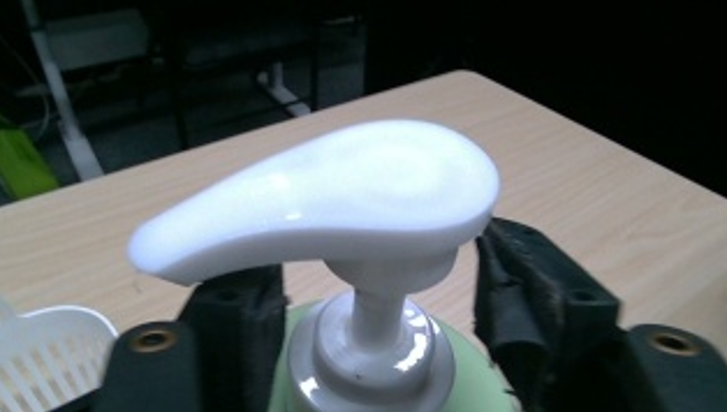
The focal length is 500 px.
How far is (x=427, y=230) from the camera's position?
0.268 ft

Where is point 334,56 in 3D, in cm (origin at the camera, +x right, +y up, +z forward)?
(-13.1, 66.5, 228.2)

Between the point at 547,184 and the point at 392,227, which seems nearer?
the point at 392,227

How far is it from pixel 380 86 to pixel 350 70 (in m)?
0.619

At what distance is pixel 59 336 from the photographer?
0.799 ft

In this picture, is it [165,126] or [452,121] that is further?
[165,126]

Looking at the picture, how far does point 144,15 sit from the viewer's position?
1404mm

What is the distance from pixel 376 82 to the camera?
1.581 meters

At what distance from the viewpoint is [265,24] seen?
1.405 meters

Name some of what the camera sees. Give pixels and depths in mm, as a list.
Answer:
- white collar (371, 380): 106 mm

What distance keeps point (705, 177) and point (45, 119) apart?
1942mm

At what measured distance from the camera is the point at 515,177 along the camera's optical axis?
0.527 metres

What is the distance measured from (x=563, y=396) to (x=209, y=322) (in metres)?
0.054

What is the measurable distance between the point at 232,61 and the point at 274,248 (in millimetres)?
1300

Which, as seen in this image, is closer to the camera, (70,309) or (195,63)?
(70,309)

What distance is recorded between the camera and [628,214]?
1.606 feet

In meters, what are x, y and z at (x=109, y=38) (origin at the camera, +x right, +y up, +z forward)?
(-0.776, 0.513, 1.525)

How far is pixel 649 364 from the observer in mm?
64
